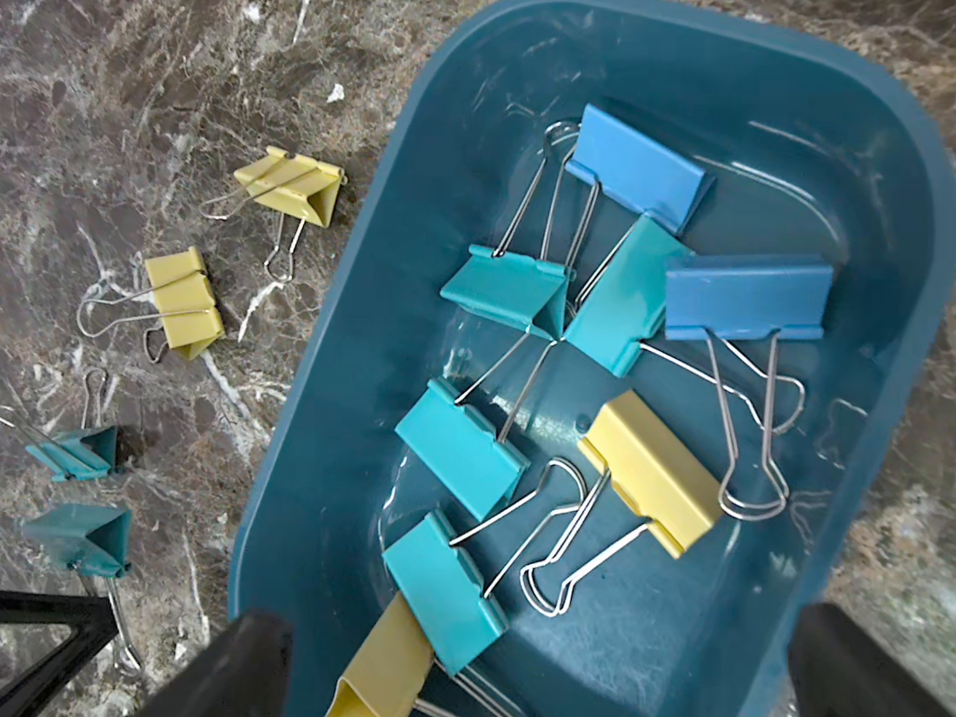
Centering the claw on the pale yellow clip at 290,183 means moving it 4.6 in left and 0.5 in up.
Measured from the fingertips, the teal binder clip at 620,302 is 5.2 in away.
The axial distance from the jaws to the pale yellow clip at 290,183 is 8.3 in.
